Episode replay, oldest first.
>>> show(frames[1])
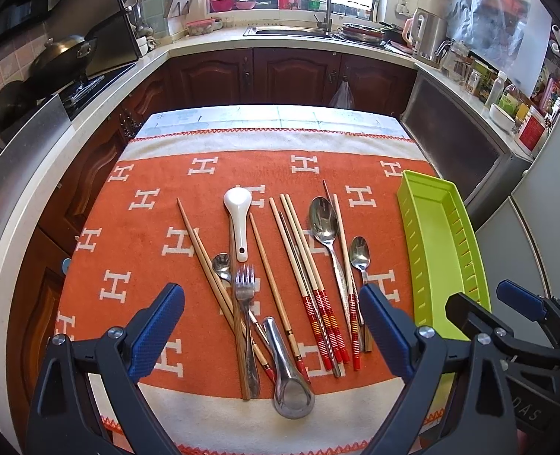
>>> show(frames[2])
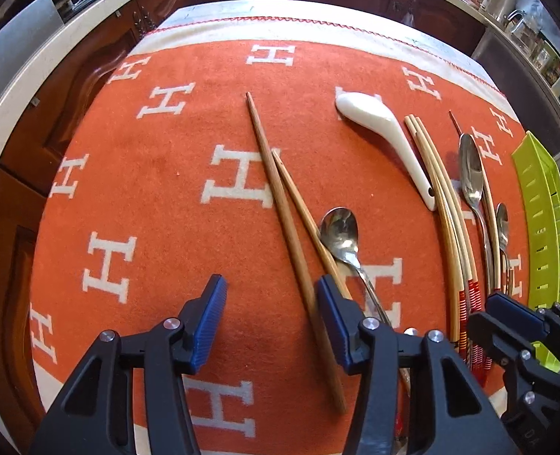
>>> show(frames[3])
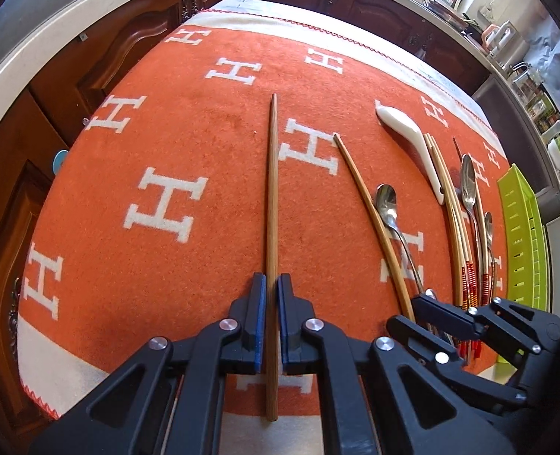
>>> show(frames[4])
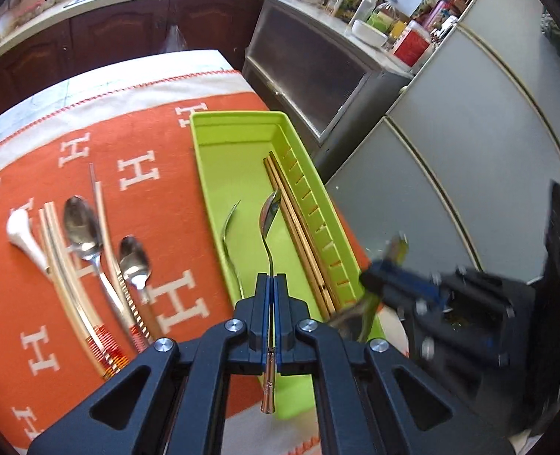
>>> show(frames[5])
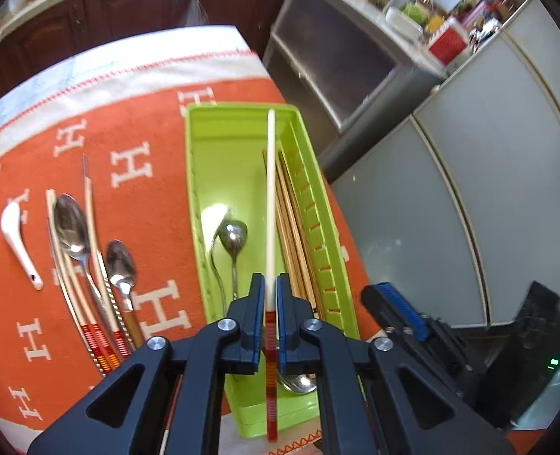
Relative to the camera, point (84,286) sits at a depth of 6 in.
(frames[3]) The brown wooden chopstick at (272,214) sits 6 in from the camera.
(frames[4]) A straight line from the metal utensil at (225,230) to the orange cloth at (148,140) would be 6 in long.
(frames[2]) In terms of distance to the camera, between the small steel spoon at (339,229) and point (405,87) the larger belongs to point (405,87).
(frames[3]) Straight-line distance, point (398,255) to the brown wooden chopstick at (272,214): 4 in.
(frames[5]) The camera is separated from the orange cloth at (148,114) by 9 in.
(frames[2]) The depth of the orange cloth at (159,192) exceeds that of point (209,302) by 2 in.
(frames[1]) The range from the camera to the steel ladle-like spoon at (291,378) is 7 in.
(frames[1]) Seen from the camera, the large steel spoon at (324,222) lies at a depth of 12 in.
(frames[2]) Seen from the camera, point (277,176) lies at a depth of 6 in.
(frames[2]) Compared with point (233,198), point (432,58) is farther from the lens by 3 in.
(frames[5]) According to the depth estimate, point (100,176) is 7 in from the camera.
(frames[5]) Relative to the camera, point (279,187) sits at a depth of 9 in.
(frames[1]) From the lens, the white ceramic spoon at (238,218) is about 12 in away.
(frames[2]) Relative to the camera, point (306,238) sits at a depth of 5 in.
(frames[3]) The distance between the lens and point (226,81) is 7 in.
